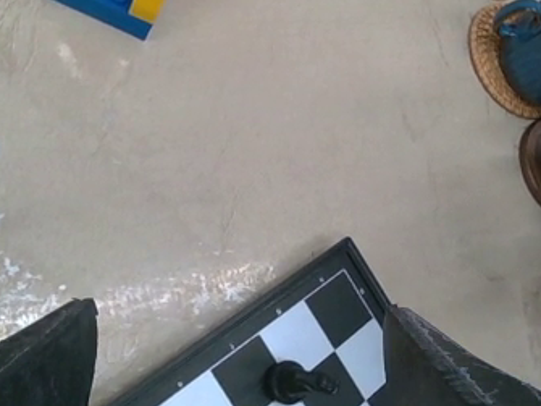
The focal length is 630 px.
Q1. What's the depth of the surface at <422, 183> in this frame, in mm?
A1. 464

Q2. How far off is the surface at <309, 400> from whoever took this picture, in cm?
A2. 35.7

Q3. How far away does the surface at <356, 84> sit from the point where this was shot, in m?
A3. 0.462

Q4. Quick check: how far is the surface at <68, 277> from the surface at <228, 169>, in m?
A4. 0.119

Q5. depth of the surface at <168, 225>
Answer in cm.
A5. 37.0

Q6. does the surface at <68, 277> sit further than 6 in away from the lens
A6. yes

